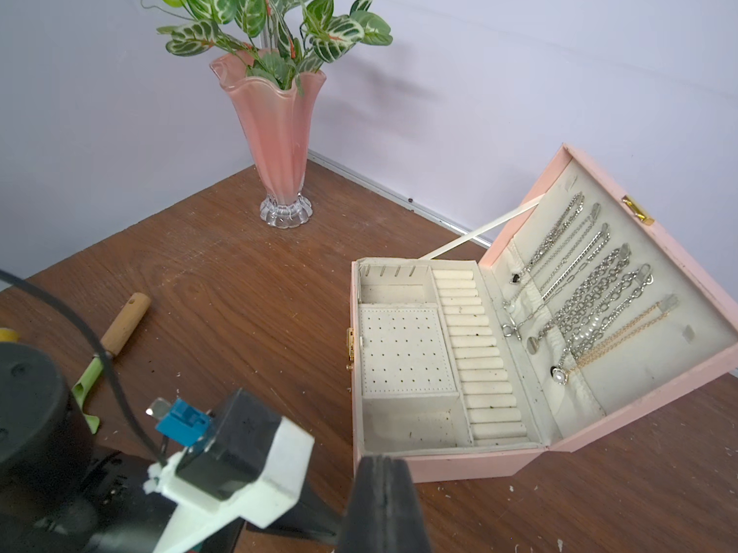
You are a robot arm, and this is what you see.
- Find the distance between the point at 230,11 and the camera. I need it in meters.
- Around 0.384 m.
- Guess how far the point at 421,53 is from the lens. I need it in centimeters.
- Around 54.8 cm.
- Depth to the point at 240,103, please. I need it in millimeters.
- Around 437 mm.
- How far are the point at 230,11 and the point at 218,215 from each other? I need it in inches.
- Around 12.1 in.
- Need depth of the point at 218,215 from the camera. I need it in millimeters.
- Around 602 mm.
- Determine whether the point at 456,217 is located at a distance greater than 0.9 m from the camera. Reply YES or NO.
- NO.
